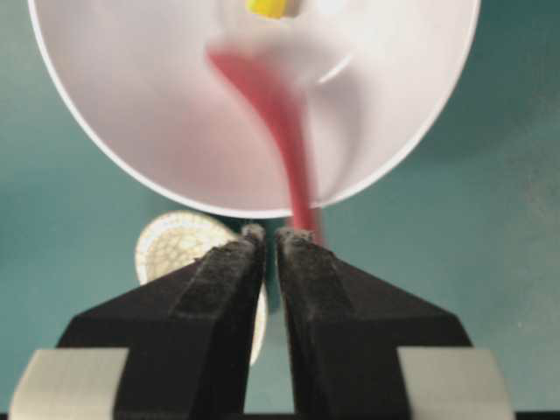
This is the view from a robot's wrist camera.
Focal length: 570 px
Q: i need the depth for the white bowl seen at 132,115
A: around 0.224 meters
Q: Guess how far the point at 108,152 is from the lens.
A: around 0.215 meters
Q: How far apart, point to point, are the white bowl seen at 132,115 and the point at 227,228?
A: around 0.072 meters
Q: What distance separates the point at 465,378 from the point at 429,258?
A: around 0.208 meters
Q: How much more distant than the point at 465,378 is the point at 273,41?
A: around 0.160 meters
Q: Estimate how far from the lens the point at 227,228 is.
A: around 0.268 meters
